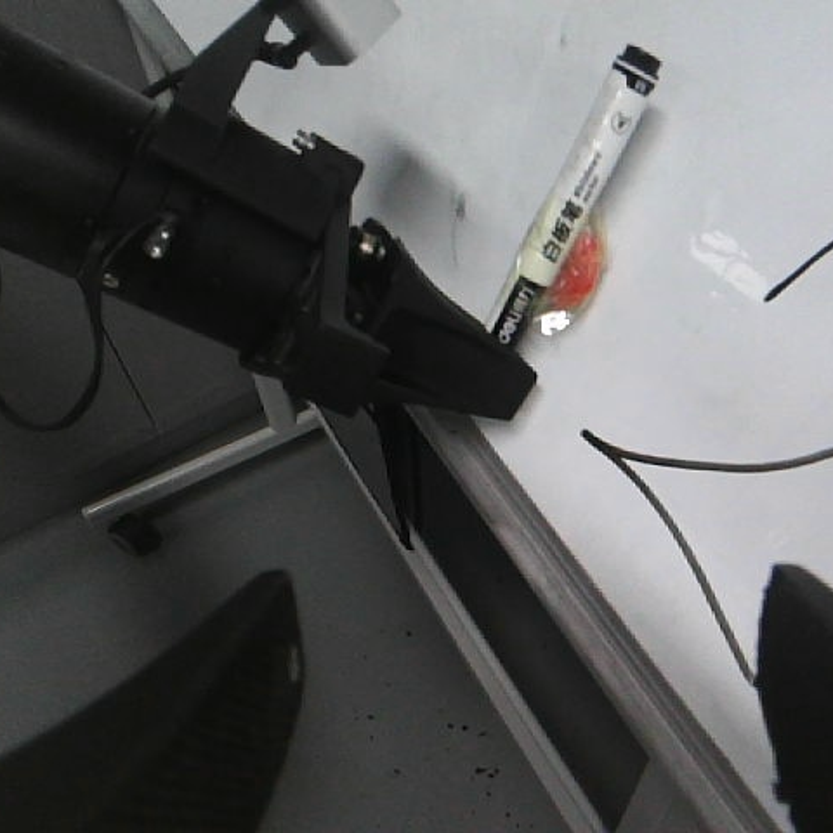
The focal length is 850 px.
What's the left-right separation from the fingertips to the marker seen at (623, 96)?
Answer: 3.0 centimetres to the right.
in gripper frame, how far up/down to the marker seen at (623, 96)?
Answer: 6.6 centimetres up.
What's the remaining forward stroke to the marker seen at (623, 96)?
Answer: ~19.6 centimetres.
